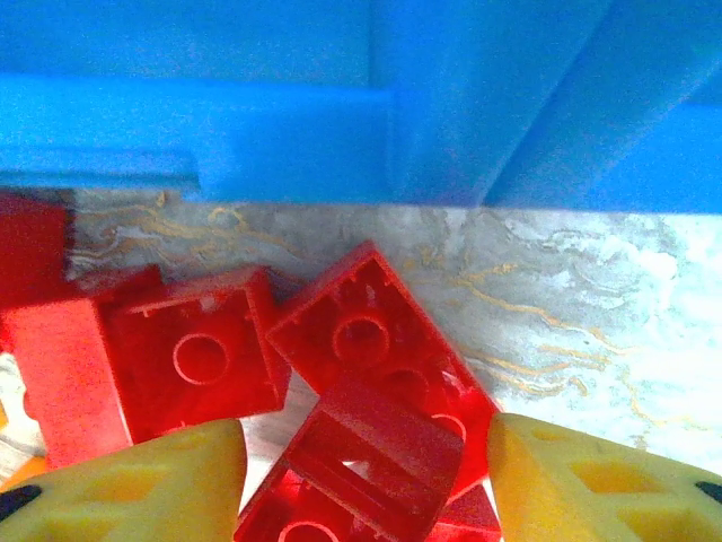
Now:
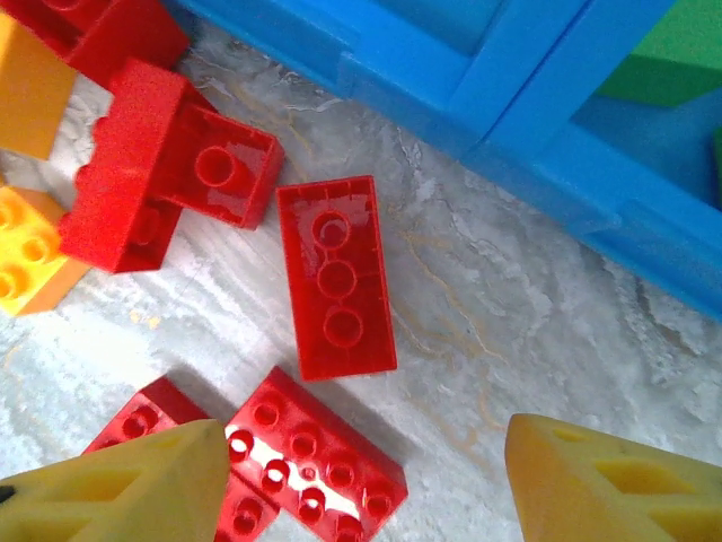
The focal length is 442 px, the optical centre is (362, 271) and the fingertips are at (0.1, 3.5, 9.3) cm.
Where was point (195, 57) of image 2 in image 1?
[82, 214]
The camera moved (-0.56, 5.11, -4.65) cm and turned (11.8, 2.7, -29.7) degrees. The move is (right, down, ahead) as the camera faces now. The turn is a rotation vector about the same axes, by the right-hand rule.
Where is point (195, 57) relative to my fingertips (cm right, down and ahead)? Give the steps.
In image 1: (82, 214)
Lens distortion: small
Corrected for the turn = (82, 214) rotated by (-11.8, -2.7, 29.7) degrees = (106, 166)
Disparity in y = 166 − 57 = 109 px
Pixels from centre = 166 − 271 = -105 px
Depth = (focal length × move down − pixels from centre × move ahead) ÷ disparity = (442 × 5.11 − (-105) × (-4.65)) ÷ 109 = (2258.62 − 488.25) ÷ 109 = 1770.37 ÷ 109 = 16.2 cm
Right of the camera ≈ -6.2 cm
Down from the camera ≈ -8.0 cm
Offset = (right, down, depth) − fingertips = (-6.2, -8.0, 16.2) − (0.1, 3.5, 9.3) = (-6.3, -11.5, 6.9) cm
Between the fingers? no
